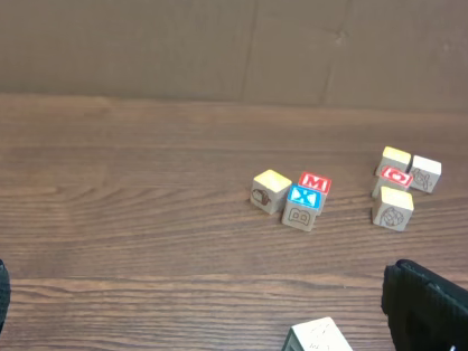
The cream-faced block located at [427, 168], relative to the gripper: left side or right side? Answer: Right, no doubt.
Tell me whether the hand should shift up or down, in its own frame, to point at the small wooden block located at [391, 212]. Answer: Move the gripper down.
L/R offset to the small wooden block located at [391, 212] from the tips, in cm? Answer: Approximately 20.1 centimeters right.
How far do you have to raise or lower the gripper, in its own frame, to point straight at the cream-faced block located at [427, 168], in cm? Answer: Move 13.6 centimeters down.
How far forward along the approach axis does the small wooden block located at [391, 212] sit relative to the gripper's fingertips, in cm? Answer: 23.1 centimeters ahead.
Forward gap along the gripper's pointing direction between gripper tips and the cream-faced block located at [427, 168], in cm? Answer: The cream-faced block located at [427, 168]: 30.8 centimeters.
